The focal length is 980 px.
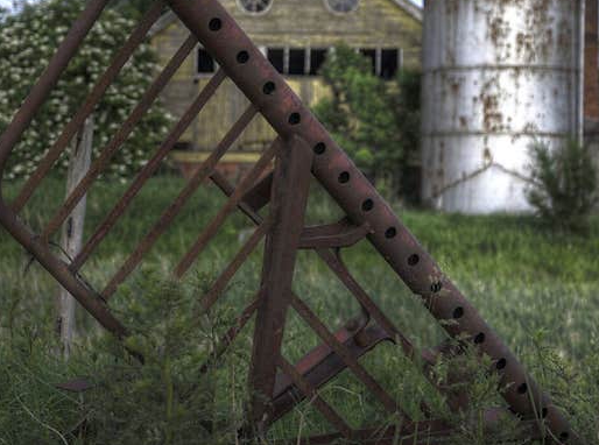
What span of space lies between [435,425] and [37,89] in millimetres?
1510

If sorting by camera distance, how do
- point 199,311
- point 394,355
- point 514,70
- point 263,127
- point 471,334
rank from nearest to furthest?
1. point 199,311
2. point 471,334
3. point 394,355
4. point 514,70
5. point 263,127

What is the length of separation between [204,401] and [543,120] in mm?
14367

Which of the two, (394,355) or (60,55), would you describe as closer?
(60,55)

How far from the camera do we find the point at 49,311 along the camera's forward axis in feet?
20.3

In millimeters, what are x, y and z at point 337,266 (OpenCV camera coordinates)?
(107, 123, 2767)

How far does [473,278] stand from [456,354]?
639cm

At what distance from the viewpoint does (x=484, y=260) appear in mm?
10780

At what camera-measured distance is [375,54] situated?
20.2m

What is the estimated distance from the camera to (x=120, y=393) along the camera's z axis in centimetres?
242

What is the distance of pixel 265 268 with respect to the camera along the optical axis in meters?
2.59

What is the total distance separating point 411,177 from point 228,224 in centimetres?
725

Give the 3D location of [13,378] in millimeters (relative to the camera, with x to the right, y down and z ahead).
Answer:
(-1010, 548, 3489)

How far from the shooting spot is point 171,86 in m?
20.3

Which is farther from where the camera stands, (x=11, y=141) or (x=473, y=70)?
(x=473, y=70)

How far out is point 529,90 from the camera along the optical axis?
1596 centimetres

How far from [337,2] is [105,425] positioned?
18396 mm

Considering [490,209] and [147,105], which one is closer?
[147,105]

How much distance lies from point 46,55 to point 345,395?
50.7 ft

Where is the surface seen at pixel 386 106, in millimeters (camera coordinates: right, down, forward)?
(1682, -2245, 18839)

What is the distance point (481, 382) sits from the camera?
269cm

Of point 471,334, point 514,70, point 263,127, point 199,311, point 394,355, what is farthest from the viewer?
point 263,127

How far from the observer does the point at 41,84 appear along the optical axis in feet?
8.41
